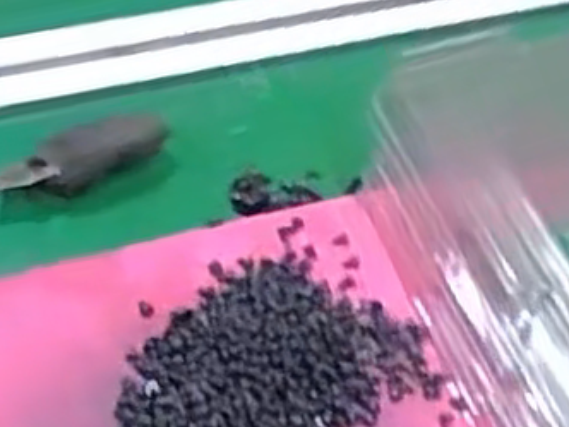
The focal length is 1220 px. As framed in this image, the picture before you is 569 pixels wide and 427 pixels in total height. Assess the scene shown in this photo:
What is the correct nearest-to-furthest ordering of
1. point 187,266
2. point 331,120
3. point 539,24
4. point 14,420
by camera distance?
1. point 14,420
2. point 187,266
3. point 331,120
4. point 539,24

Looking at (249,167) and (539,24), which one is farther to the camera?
(539,24)

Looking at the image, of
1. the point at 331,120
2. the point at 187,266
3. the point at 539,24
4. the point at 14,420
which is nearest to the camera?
the point at 14,420

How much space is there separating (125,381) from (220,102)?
0.147 m

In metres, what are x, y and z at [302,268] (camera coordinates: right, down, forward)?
(0.007, 0.021, 0.466)

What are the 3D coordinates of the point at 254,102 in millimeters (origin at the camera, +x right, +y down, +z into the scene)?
(-13, -48, 521)

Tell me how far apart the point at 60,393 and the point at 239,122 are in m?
0.149

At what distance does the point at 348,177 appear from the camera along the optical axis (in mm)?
502

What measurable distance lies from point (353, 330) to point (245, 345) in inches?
1.69

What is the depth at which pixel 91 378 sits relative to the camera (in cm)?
42.9

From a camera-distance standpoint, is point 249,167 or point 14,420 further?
point 249,167

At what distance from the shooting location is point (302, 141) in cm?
51.0

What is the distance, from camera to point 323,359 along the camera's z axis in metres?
0.438

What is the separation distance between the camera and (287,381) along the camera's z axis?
429 mm

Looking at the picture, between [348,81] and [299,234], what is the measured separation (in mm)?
85

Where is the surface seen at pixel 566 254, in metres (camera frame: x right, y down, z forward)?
(0.099, 0.014, 0.431)

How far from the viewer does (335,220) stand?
483 mm

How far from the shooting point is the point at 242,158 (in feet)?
1.664

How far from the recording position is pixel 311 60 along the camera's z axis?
0.543 m

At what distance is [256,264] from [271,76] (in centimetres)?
10.9

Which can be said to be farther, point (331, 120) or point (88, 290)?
point (331, 120)

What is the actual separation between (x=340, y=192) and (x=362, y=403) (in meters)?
0.103

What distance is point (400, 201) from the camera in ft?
1.601
